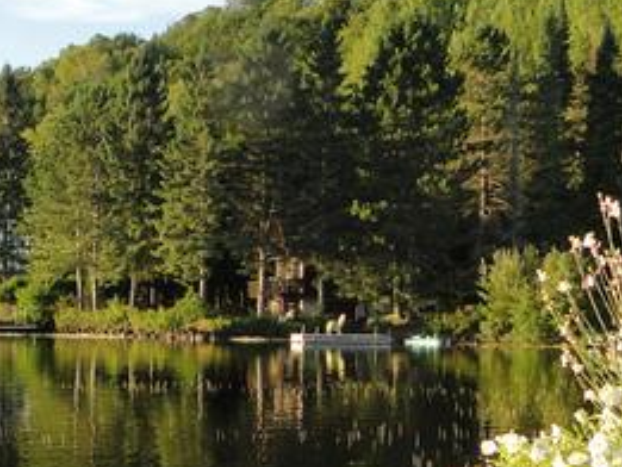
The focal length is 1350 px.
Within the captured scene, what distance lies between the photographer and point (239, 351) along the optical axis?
70592 mm

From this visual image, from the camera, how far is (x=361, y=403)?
41.6 m

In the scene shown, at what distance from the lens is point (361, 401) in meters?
42.4

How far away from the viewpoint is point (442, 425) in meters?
35.8

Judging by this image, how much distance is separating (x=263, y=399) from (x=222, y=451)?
42.5ft

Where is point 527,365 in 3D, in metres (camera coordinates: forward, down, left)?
(60.64, 5.77, -9.22)

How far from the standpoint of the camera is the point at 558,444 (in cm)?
747

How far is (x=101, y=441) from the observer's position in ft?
102

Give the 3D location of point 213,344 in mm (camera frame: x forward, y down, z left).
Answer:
(78379, 6440, 5669)

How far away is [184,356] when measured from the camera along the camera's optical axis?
66517mm

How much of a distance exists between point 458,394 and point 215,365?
1624cm

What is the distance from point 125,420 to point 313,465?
30.8 feet

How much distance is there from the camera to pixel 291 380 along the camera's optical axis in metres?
51.0

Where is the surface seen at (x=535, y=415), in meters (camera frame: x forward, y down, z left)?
(37.58, 4.92, -5.91)

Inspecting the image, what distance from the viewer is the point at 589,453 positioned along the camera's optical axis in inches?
277
